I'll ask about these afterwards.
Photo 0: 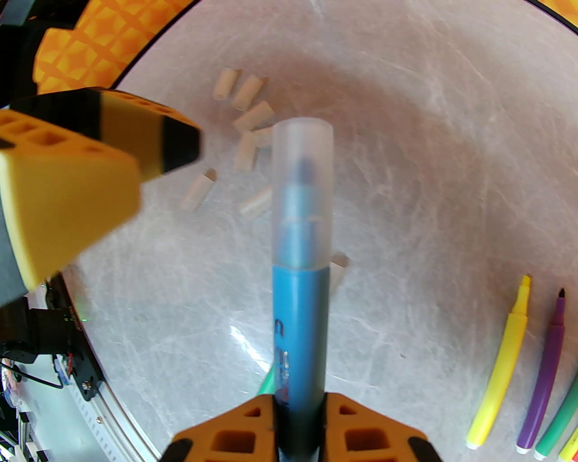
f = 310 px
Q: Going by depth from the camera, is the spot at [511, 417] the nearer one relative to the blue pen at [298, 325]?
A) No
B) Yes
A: A
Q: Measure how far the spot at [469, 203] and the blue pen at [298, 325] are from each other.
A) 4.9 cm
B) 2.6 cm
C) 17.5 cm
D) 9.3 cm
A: C
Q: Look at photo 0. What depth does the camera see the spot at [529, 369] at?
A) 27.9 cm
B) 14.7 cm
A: B
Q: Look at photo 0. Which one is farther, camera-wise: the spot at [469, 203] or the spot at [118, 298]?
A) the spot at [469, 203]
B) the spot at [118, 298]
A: B
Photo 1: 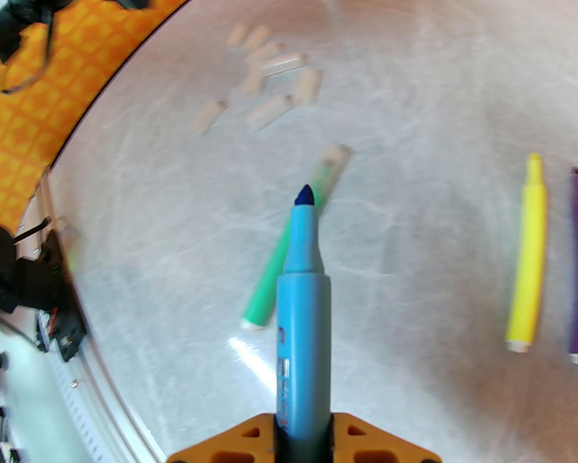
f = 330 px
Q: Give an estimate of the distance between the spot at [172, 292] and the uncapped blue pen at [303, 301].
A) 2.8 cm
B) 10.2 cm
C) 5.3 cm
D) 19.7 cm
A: D
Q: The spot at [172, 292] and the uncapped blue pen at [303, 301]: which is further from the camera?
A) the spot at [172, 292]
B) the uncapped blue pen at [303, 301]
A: A
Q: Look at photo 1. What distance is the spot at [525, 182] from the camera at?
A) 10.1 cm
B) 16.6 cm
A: B
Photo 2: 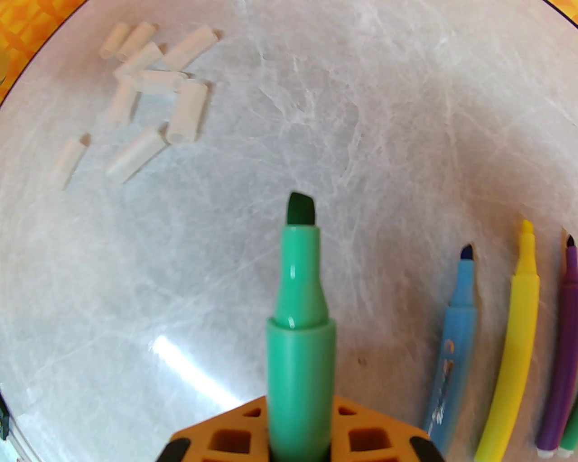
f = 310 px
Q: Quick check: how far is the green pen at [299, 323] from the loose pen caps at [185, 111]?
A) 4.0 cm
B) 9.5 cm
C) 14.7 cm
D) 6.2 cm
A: C
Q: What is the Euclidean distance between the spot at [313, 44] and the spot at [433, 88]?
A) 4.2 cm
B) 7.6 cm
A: B
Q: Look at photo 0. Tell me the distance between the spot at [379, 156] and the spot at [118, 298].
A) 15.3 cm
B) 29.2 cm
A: B
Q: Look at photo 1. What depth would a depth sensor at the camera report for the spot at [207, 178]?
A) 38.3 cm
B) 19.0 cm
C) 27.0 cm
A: C
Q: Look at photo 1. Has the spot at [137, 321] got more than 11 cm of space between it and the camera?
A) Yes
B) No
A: A
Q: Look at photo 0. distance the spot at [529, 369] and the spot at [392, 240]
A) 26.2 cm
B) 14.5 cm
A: B
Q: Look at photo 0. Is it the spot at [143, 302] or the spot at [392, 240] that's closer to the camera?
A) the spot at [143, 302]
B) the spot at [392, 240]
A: B
